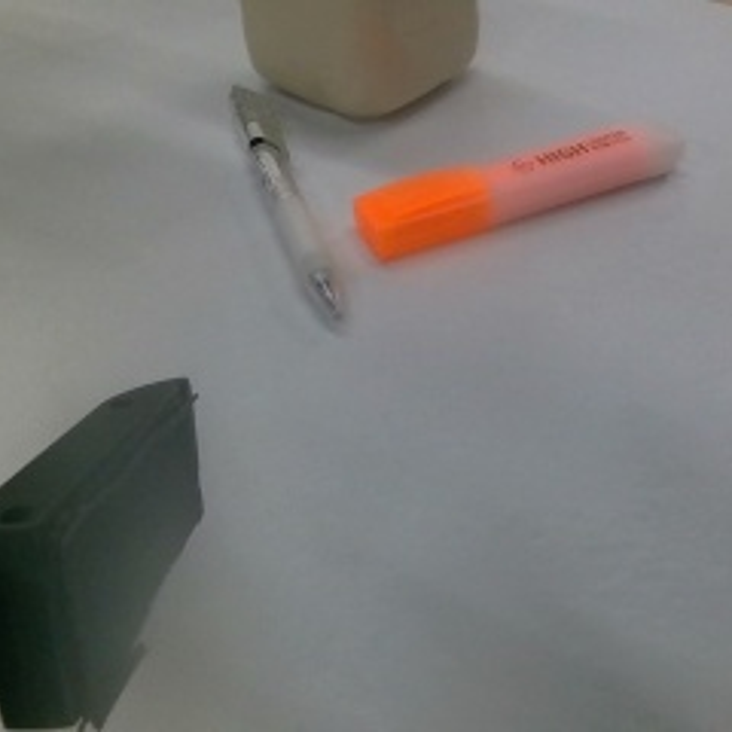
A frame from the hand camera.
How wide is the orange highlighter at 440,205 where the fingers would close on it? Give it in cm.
2.1cm
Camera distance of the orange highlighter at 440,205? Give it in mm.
208mm
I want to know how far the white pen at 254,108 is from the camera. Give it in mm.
263mm
